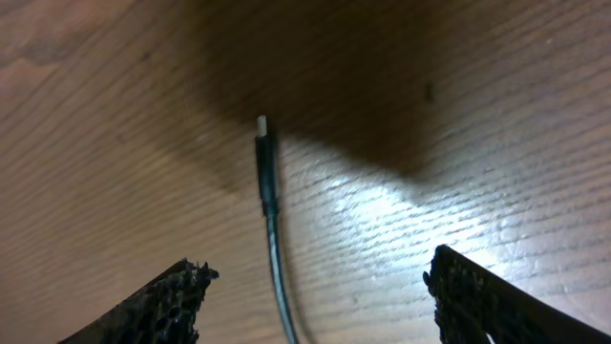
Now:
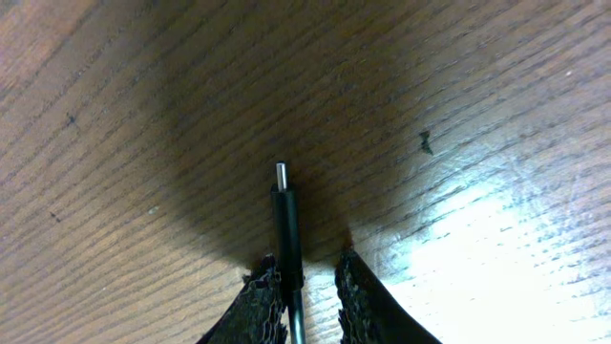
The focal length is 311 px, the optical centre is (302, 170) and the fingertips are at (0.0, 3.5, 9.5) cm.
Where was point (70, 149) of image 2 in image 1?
[140, 81]
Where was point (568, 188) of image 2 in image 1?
[541, 139]
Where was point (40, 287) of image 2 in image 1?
[99, 199]
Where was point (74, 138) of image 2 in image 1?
[145, 72]
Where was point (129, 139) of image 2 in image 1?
[189, 76]
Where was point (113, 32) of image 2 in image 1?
out of view
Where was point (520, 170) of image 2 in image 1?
[504, 121]
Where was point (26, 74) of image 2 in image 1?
[115, 14]
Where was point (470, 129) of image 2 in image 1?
[466, 84]
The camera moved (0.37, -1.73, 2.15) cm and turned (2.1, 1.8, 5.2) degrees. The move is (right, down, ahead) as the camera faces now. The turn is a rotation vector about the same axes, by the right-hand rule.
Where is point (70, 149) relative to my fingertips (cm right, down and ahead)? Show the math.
Same point in image 1: (140, 81)
Lens distortion: small
Corrected for the turn = (140, 81) rotated by (-2.1, -1.8, -5.2) degrees = (122, 107)
Disparity in x = 122 - 70 = 52 px
Pixels from centre = 122 - 302 = -180 px
Depth = (focal length * move right - pixels from centre * move ahead) / disparity = (311 * 0.37 - (-180) * 2.15) / 52 = (115.07 - (-387)) / 52 = 502.07 / 52 = 9.7 cm
Right of the camera = (x - centre x) * depth / focal length = (70 - 302) * 9.7 / 311 = -7.2 cm
Down from the camera = (y - centre y) * depth / focal length = (149 - 170) * 9.7 / 311 = -0.7 cm
From the fingertips = (right, down, depth) - fingertips = (-7.2, -0.7, 9.7) - (0.0, 3.5, 9.5) = (-7.2, -4.2, 0.2) cm
Is that point where the fingertips would close? no
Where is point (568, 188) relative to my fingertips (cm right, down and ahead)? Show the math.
Same point in image 1: (541, 139)
Lens distortion: small
Corrected for the turn = (541, 139) rotated by (-2.1, -1.8, -5.2) degrees = (522, 131)
Disparity in y = 131 - 188 = -57 px
Pixels from centre = 131 - 170 = -39 px
Depth = (focal length * move down - pixels from centre * move ahead) / disparity = (311 * (-1.73) - (-39) * 2.15) / (-57) = (-538.03 - (-83.85)) / (-57) = -454.18 / (-57) = 8.0 cm
Right of the camera = (x - centre x) * depth / focal length = (568 - 302) * 8.0 / 311 = 6.8 cm
Down from the camera = (y - centre y) * depth / focal length = (188 - 170) * 8.0 / 311 = 0.5 cm
From the fingertips = (right, down, depth) - fingertips = (6.8, 0.5, 8.0) - (0.0, 3.5, 9.5) = (6.8, -3.0, -1.5) cm
Is that point where the fingertips would close? no
